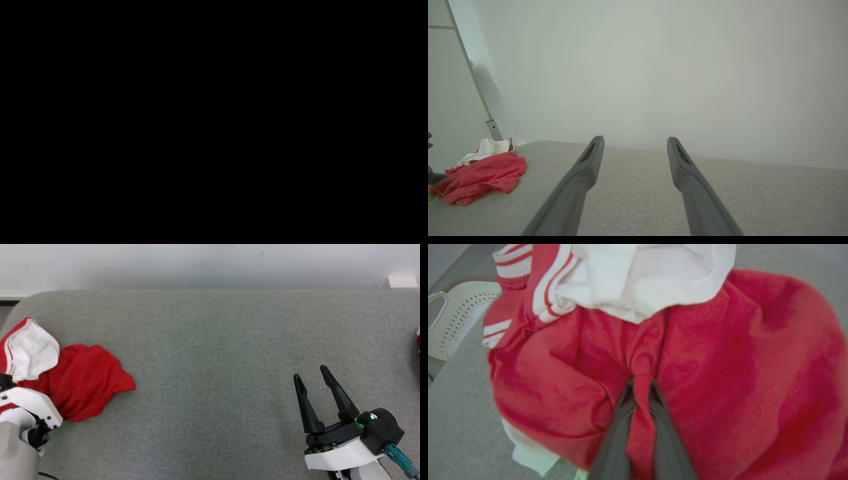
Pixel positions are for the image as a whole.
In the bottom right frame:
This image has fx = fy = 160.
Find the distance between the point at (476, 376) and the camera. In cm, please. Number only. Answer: 11.3
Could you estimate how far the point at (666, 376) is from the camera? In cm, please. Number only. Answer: 9.2
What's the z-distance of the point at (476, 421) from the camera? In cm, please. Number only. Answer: 10.3
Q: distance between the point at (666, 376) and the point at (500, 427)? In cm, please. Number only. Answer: 11.1
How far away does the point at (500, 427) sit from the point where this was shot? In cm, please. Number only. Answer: 10.1
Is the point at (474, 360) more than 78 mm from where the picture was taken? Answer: yes
